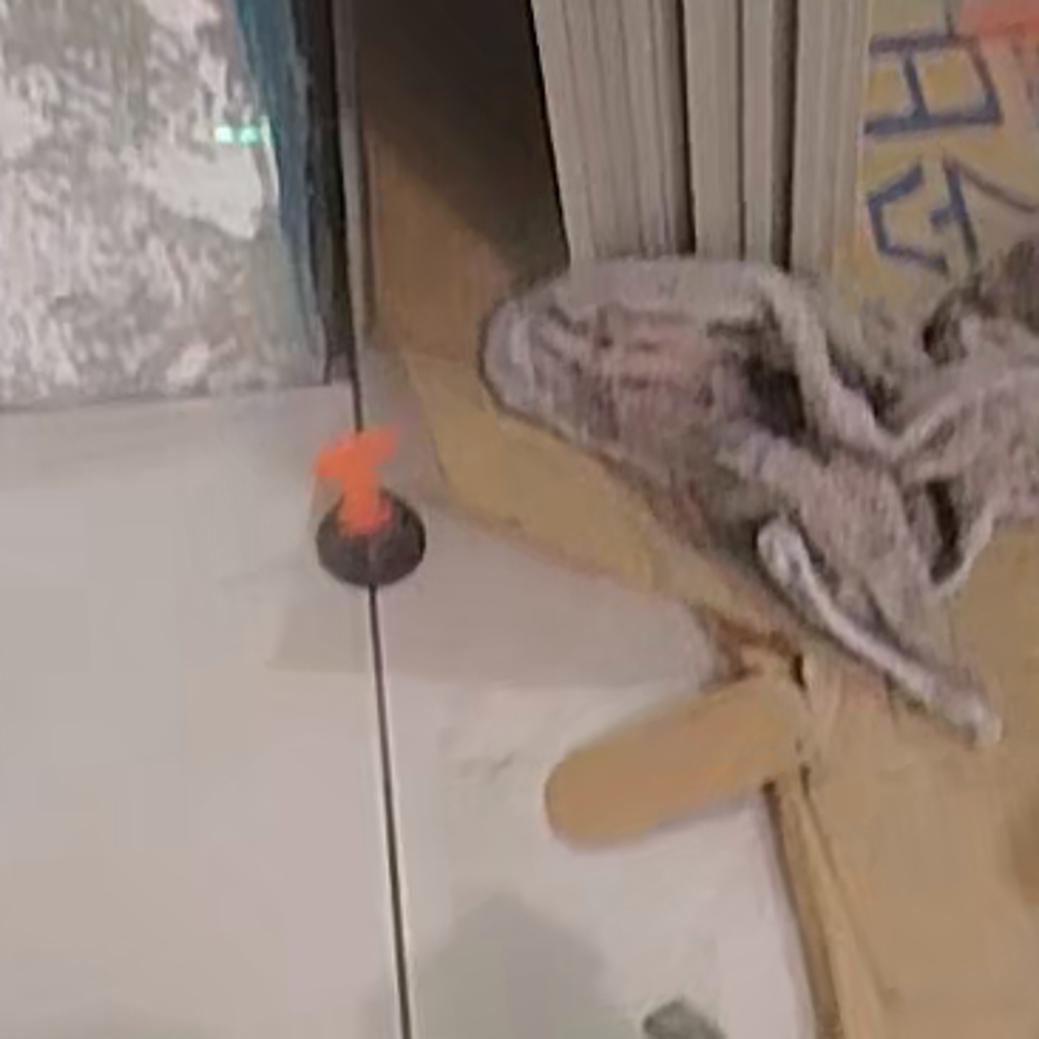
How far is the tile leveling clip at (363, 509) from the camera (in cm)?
48.7
